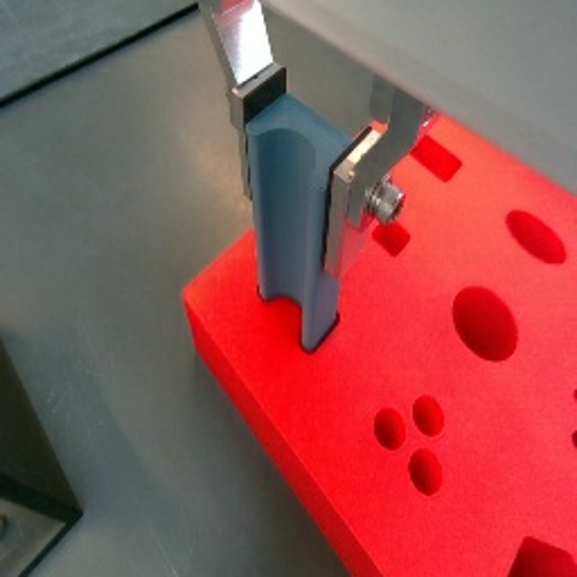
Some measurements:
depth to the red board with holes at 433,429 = 171 millimeters
